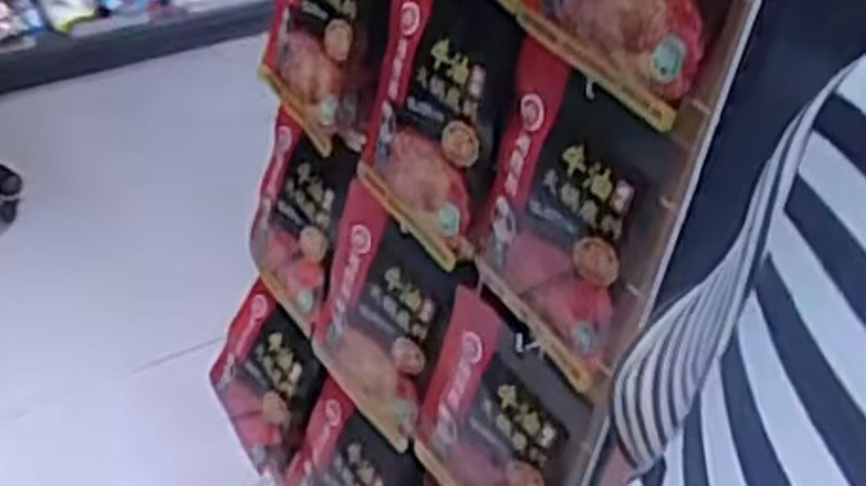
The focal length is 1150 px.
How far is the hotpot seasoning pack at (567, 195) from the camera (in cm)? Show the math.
Edges: (526, 39), (587, 392)
Physical size ≈ 25.8 cm
Apparent size = sqrt((587 - 526)^2 + (392 - 39)^2) = 358 px
Distance from the camera = focal length * physical size / apparent size = 1150 * 25.8 / 358 = 82.9 cm
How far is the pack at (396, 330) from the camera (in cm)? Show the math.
Edges: (355, 180), (403, 449)
Physical size ≈ 25.1 cm
Apparent size = sqrt((403 - 355)^2 + (449 - 180)^2) = 273 px
Distance from the camera = focal length * physical size / apparent size = 1150 * 25.1 / 273 = 105.7 cm
